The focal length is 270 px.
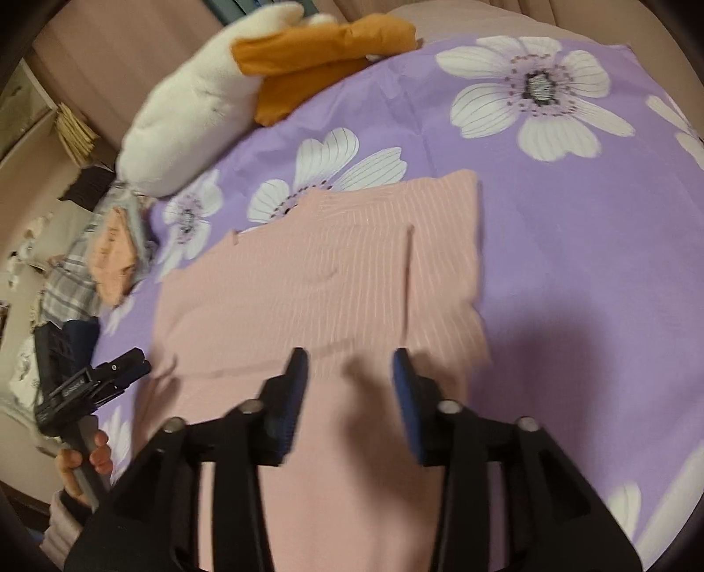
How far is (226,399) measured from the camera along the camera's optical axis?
19.6 cm

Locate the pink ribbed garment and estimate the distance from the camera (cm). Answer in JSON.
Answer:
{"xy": [317, 282], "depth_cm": 21.9}

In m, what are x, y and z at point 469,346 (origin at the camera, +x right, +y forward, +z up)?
(0.062, 0.133, -0.031)

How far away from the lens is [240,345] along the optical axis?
0.728 feet

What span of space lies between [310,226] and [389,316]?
0.137m

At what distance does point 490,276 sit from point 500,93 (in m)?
0.234

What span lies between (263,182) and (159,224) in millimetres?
348

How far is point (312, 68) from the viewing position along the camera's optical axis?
288mm

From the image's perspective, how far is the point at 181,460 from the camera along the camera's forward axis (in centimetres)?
5.3

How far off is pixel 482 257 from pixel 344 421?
13.5 cm

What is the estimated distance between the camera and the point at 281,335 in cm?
20.4

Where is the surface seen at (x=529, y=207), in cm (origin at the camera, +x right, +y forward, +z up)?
(12.8, 16.1, 5.9)

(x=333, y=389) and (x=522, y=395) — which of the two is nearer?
(x=522, y=395)

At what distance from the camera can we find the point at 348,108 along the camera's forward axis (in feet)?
0.902

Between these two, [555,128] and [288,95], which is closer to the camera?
[555,128]

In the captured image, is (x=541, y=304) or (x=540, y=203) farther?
(x=540, y=203)

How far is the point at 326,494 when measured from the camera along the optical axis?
12.2 cm

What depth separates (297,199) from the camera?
300 mm
